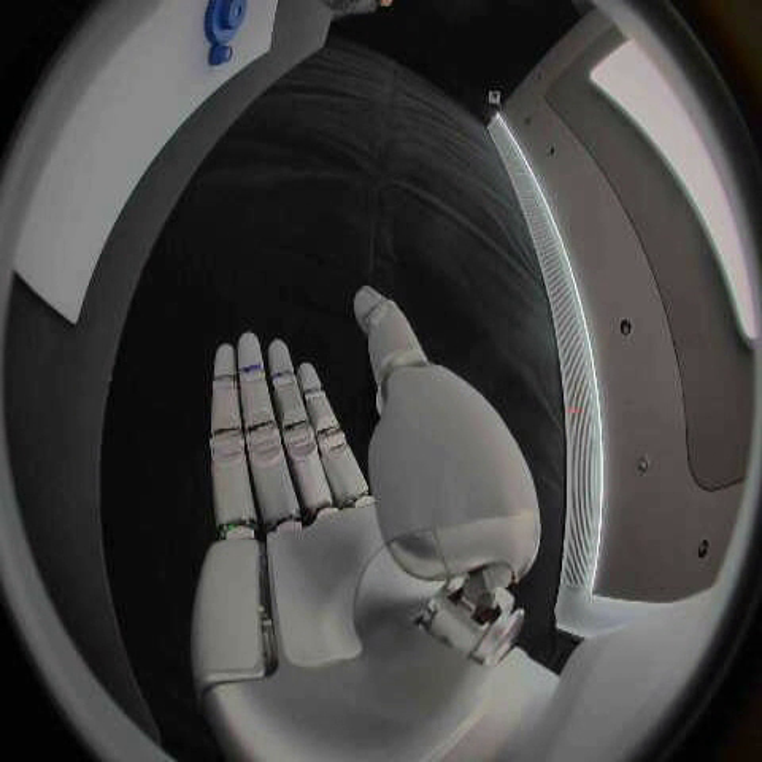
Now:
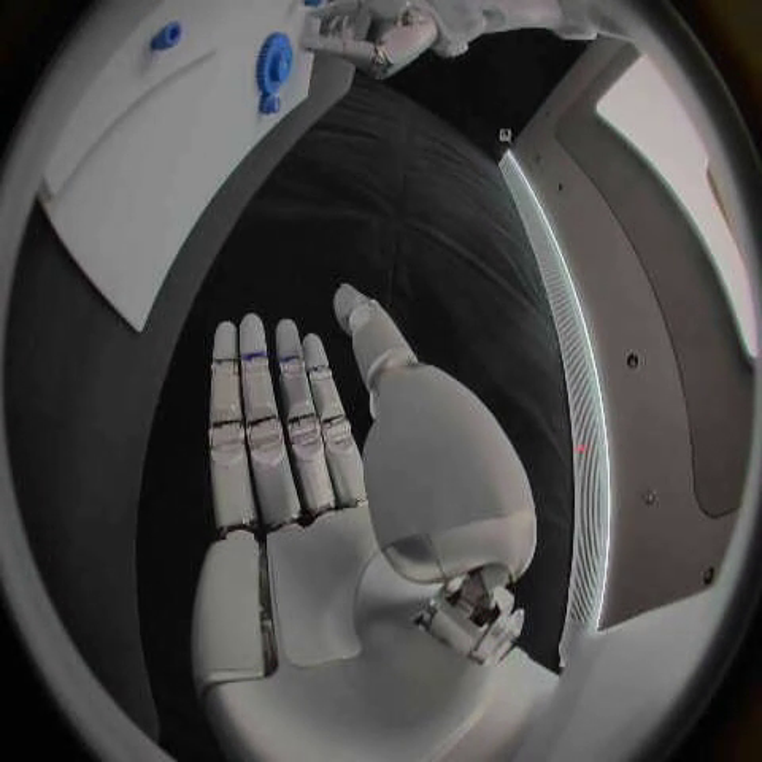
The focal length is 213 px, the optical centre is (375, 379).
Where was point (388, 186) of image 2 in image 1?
[369, 147]
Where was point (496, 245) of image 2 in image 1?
[484, 206]
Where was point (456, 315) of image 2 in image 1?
[444, 278]
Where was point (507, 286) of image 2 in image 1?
[497, 248]
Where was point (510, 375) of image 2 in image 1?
[501, 339]
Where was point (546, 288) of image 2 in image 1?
[537, 251]
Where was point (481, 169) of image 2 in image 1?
[469, 130]
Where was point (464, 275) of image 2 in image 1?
[452, 237]
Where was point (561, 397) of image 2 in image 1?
[553, 361]
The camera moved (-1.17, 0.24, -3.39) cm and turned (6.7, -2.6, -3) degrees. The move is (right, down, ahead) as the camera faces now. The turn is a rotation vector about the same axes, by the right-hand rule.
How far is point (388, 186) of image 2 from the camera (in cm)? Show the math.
In image 1: (369, 147)
Lens distortion: too large to triangulate
Estimated depth: about 92.9 cm
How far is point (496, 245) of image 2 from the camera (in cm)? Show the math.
In image 1: (484, 206)
Lens distortion: too large to triangulate
Estimated depth: about 125.7 cm
